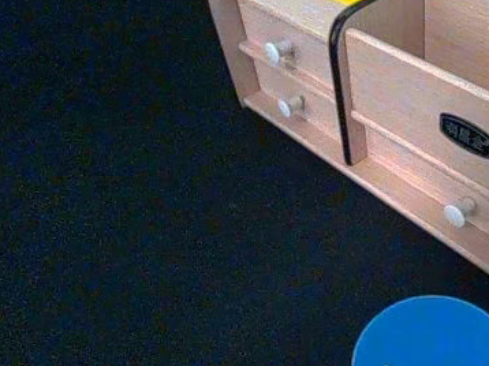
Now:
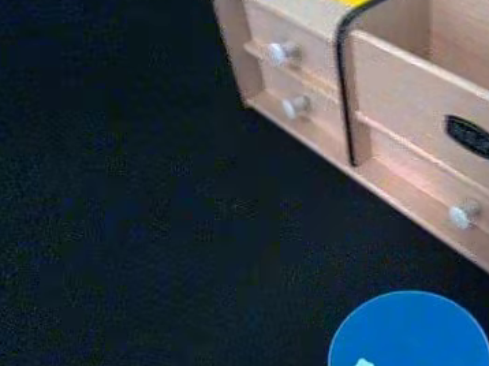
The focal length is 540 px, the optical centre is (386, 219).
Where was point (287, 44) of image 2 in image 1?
[282, 43]
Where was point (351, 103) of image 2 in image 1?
[347, 102]
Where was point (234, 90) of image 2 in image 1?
[230, 90]
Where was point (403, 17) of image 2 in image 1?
[397, 15]
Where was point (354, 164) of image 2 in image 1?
[350, 163]
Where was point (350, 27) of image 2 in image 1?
[344, 27]
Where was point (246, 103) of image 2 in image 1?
[243, 102]
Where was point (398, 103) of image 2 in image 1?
[392, 101]
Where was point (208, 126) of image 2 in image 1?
[204, 126]
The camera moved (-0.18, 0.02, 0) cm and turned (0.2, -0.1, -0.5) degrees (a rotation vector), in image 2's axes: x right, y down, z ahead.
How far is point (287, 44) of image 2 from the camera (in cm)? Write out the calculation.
Same point in image 1: (282, 43)
Lens distortion: small
Corrected for the turn = (282, 43) rotated by (-0.2, 0.1, 0.5) degrees = (285, 44)
Parallax in x = 285 − 287 = -2 px, too small to triangulate
Depth by eye ≈ 30.9 cm
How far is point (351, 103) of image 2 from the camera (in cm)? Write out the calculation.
Same point in image 1: (347, 102)
Lens distortion: small
Corrected for the turn = (347, 102) rotated by (-0.2, 0.1, 0.5) degrees = (349, 104)
Parallax in x = 349 − 351 = -2 px, too small to triangulate
Depth by eye ≈ 28.6 cm
